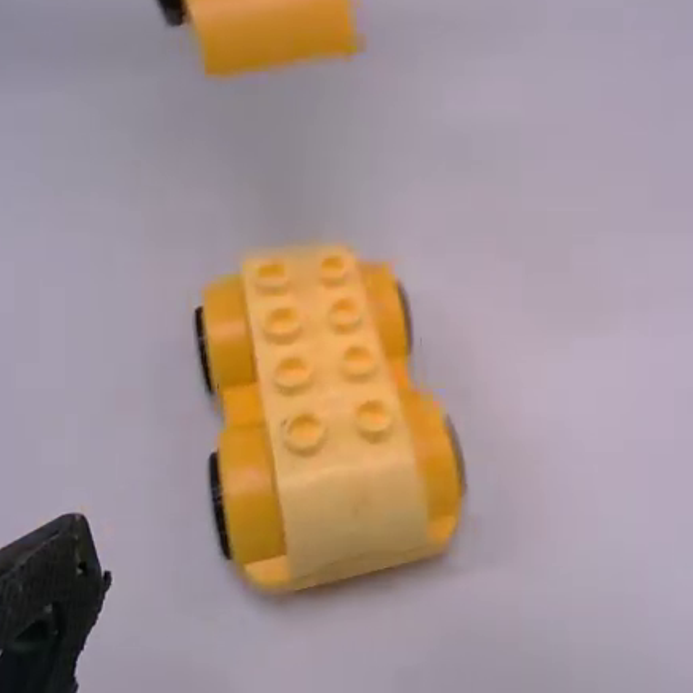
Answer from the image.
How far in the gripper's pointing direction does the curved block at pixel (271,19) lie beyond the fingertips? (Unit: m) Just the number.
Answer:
0.068
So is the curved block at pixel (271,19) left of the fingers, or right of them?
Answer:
left
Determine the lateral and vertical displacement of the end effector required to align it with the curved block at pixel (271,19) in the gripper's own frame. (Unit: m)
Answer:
left: 0.026 and up: 0.073
